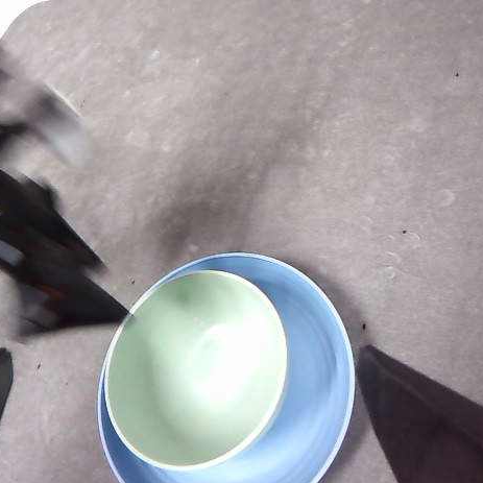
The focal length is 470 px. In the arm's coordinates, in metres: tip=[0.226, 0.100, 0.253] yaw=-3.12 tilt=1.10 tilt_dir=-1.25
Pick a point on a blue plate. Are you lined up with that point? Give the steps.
Blue plate: at (284, 464)
Where the gripper would land if lowered vertically: below the picture
Offset right in the picture ≈ -0.047 m
Offset up in the picture ≈ 0.024 m
Picture right, in the arm's axes = (cos(yaw), sin(yaw)) = (cos(-3.12), sin(-3.12)) = (-1.000, -0.022)
Picture up, in the arm's axes = (-sin(yaw), cos(yaw)) = (0.022, -1.000)
Move = offset right · picture right + offset up · picture up = -0.047 · (-1.000, -0.022) + 0.024 · (0.022, -1.000) = (0.048, -0.023) m
Target = tip + move = (0.226, 0.100) + (0.048, -0.023) = (0.274, 0.077) m
Length of the move = √(0.048² + (-0.023)²) = 0.053 m
Lined up (within 0.02 m)? 0.053 ≥ 0.02, so no
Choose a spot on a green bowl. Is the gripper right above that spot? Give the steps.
Green bowl: at (195, 375)
Where the gripper would land if lowered vertically: below the picture
Offset right in the picture ≈ -0.110 m
Offset up in the picture ≈ 0.094 m
Picture right, in the arm's axes = (cos(yaw), sin(yaw)) = (cos(-3.12), sin(-3.12)) = (-1.000, -0.022)
Picture up, in the arm's axes = (-sin(yaw), cos(yaw)) = (0.022, -1.000)
Move = offset right · picture right + offset up · picture up = -0.110 · (-1.000, -0.022) + 0.094 · (0.022, -1.000) = (0.112, -0.092) m
Target = tip + move = (0.226, 0.100) + (0.112, -0.092) = (0.338, 0.008) m
Length of the move = √(0.112² + (-0.092)²) = 0.145 m
Lined up (within 0.02 m)? 0.145 ≥ 0.02, so no
